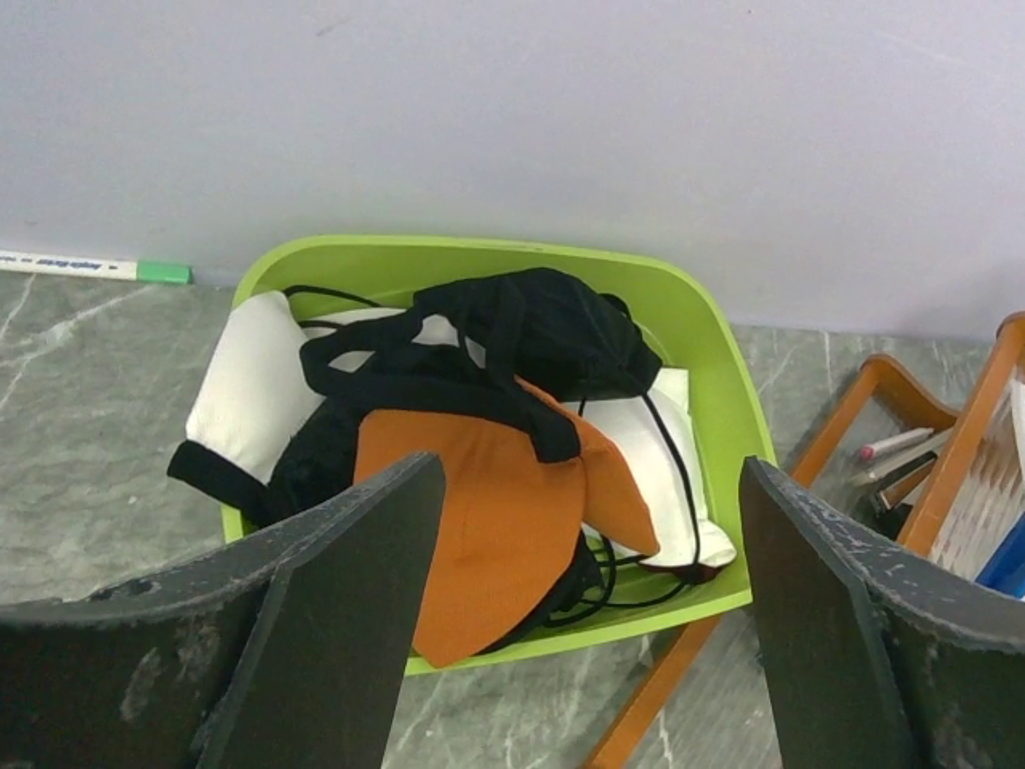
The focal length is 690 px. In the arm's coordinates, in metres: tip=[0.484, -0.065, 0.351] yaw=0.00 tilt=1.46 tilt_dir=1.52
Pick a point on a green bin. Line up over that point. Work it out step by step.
Green bin: pixel (372, 265)
Going straight down, the gripper lands at: (396, 691)
Error right in the image: about -0.069 m
Error up in the image: about 0.253 m
Image right, in the arm's axes = (cos(yaw), sin(yaw)) = (cos(0.00), sin(0.00)) = (1.000, 0.000)
Image up, in the arm's axes = (-sin(yaw), cos(yaw)) = (0.000, 1.000)
Move = error right * image right + error up * image up = -0.069 * (1.000, 0.000) + 0.253 * (0.000, 1.000) = (-0.069, 0.253) m
Target = tip + move = (0.484, -0.065) + (-0.069, 0.253) = (0.415, 0.188) m
Length of the move = sqrt((-0.069)^2 + 0.253^2) = 0.262 m
Lined up before the move (within 0.02 m)? 0.262 >= 0.02, so no
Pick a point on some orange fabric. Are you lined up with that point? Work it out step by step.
Orange fabric: pixel (518, 500)
Going straight down, the gripper lands at: (396, 691)
Error right in the image: about 0.034 m
Error up in the image: about 0.080 m
Image right, in the arm's axes = (cos(yaw), sin(yaw)) = (cos(0.00), sin(0.00)) = (1.000, 0.000)
Image up, in the arm's axes = (-sin(yaw), cos(yaw)) = (0.000, 1.000)
Move = error right * image right + error up * image up = 0.034 * (1.000, 0.000) + 0.080 * (0.000, 1.000) = (0.034, 0.080) m
Target = tip + move = (0.484, -0.065) + (0.034, 0.080) = (0.518, 0.015) m
Length of the move = sqrt(0.034^2 + 0.080^2) = 0.087 m
Lined up (within 0.02 m)? 0.087 >= 0.02, so no
